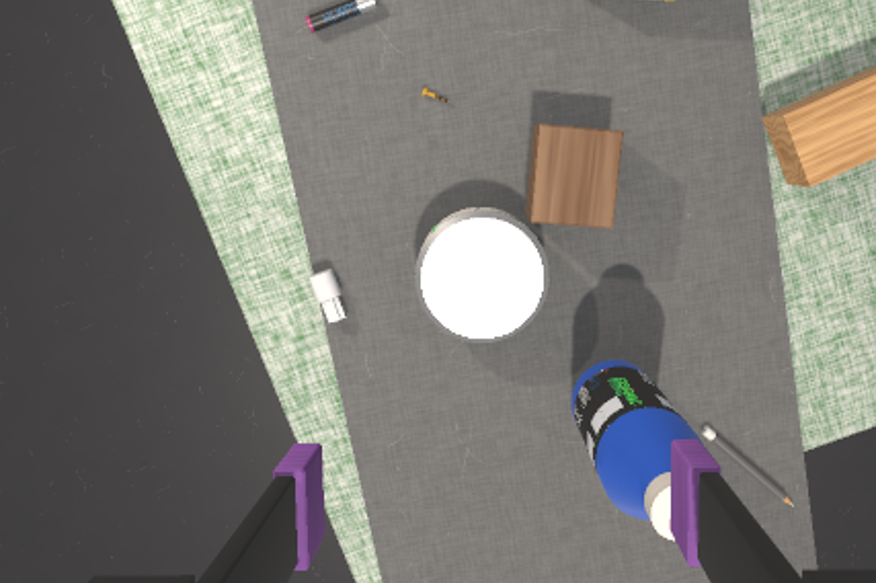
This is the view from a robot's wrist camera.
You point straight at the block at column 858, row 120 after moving 22.7 cm to the right and 11.1 cm up.
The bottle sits 23.1 cm from the gripper's fingertips.
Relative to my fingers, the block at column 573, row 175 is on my right.
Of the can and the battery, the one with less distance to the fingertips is the can.
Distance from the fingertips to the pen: 38.9 cm.
